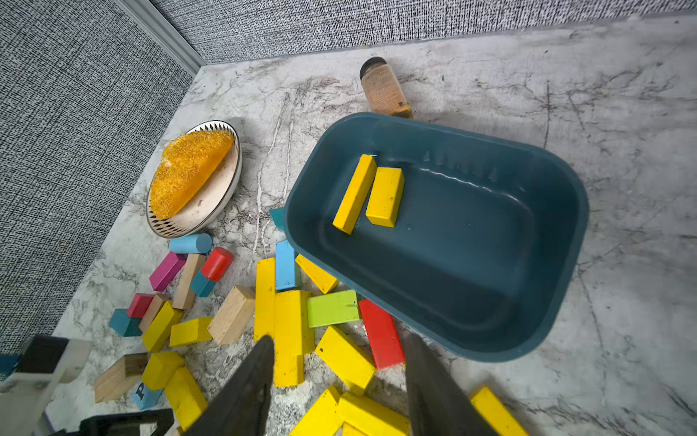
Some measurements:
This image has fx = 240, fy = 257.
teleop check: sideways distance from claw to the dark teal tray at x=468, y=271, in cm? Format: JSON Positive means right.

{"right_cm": 12.7}

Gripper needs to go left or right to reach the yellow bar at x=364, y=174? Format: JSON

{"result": "right"}

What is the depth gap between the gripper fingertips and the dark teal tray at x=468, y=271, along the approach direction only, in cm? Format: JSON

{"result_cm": 13.0}

